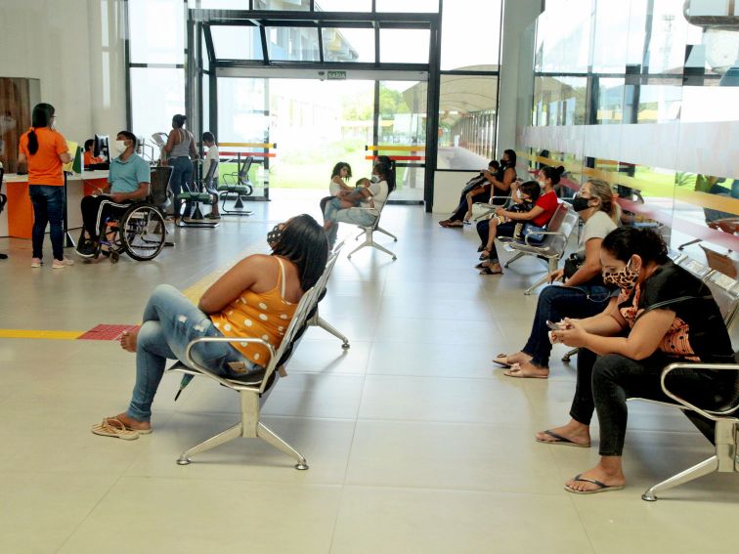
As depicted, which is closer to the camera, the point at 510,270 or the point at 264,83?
the point at 510,270

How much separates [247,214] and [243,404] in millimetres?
10254

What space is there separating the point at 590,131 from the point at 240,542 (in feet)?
20.3

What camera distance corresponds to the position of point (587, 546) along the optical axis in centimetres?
290

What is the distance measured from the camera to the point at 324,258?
365 centimetres

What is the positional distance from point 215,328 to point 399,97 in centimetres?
1304

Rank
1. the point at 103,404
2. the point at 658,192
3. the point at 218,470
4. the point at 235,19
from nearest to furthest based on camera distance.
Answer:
the point at 218,470 < the point at 103,404 < the point at 658,192 < the point at 235,19

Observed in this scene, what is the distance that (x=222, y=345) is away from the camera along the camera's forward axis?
349 cm

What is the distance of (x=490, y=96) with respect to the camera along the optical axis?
1501 cm

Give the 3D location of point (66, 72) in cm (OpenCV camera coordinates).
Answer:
(-453, -306, 1295)

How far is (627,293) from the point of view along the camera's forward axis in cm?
356

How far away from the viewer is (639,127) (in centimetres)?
613

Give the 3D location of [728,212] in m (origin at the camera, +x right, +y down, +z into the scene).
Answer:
(1.73, -0.31, 4.14)

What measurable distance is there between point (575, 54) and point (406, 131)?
22.2ft

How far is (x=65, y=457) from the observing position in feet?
11.7

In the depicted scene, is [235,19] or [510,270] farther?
[235,19]

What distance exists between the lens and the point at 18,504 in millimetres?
3106

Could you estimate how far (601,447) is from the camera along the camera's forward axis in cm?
338

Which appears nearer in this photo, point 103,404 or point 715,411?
point 715,411

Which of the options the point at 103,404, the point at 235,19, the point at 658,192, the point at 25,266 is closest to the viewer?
the point at 103,404

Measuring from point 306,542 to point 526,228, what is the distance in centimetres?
596

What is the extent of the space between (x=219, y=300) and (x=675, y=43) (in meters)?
3.42

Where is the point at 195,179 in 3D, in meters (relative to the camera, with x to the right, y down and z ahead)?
(-2.74, -1.55, 13.68)
